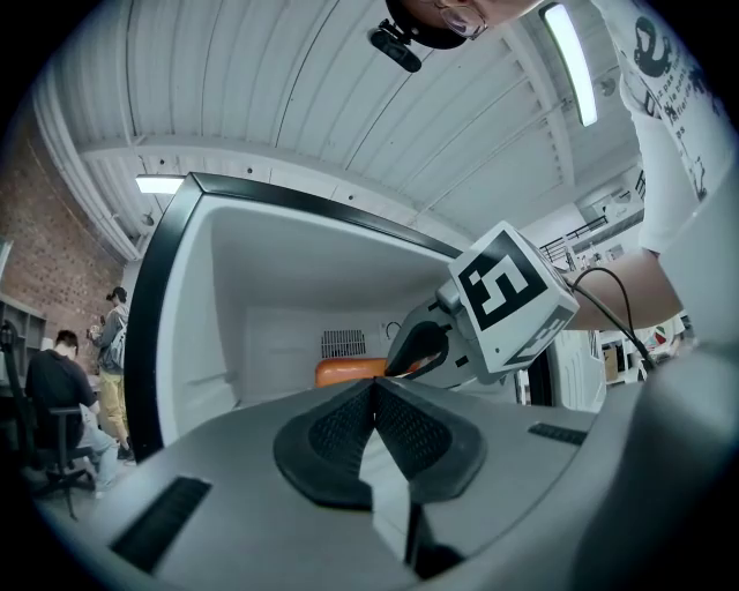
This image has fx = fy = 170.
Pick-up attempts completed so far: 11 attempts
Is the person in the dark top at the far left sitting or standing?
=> Sitting down
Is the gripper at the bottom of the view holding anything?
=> No, its dark textured fingers look closed together with nothing clearly held between them.
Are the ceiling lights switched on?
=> Yes, the ceiling lights are glowing.
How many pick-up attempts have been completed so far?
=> So far, 11 attempts have been completed.
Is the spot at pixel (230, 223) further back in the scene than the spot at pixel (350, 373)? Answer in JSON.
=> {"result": false}
